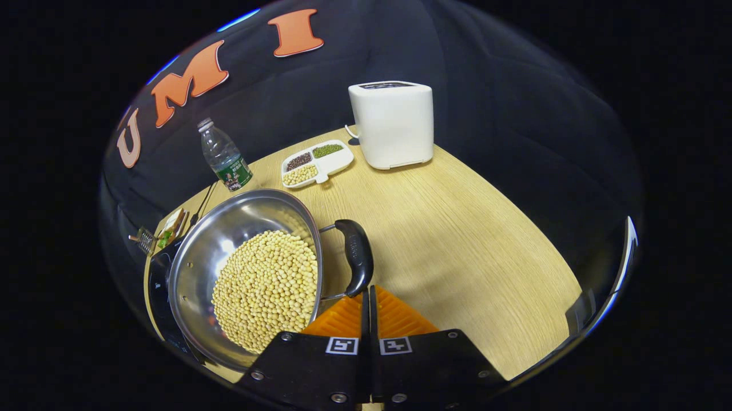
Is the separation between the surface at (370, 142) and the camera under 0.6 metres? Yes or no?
Yes.
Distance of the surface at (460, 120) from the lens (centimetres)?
54.7
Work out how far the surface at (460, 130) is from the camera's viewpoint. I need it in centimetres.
57.9
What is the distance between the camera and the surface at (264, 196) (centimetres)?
23.2
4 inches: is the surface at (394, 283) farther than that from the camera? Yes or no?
Yes.
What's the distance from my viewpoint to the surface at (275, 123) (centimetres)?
50.6
